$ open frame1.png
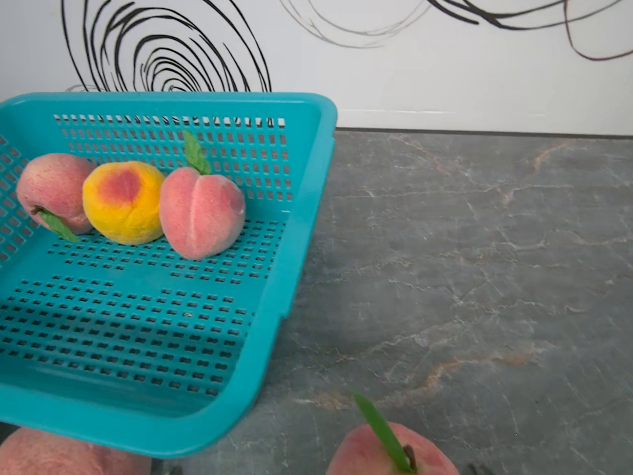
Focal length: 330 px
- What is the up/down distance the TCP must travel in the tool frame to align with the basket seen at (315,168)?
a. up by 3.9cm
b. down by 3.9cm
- a.
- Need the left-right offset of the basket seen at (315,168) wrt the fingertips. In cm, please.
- Left by 0.7cm.
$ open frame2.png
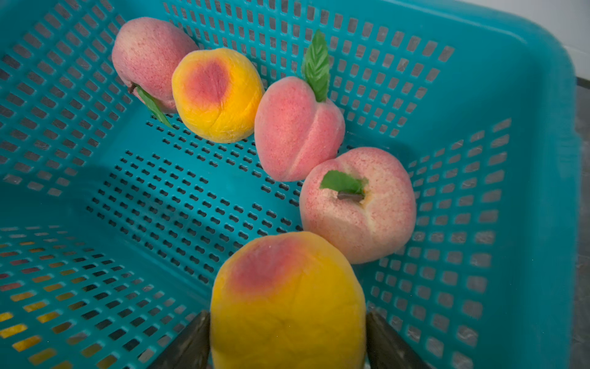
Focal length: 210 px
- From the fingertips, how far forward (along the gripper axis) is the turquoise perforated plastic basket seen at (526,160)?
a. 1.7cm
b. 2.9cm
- b.
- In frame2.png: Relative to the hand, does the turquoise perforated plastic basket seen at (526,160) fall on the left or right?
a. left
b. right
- b.
